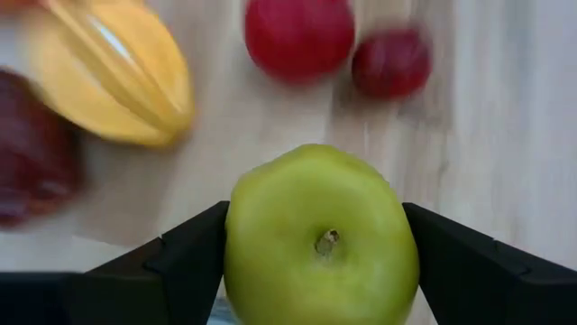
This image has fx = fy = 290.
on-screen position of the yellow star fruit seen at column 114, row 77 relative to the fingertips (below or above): above
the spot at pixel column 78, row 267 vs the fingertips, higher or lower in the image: lower
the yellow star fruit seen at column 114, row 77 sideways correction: left: 0.104 meters
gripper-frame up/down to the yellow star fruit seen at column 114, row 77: up: 0.045 meters
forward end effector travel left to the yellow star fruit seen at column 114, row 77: 0.064 meters
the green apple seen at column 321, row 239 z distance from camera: 0.085 meters
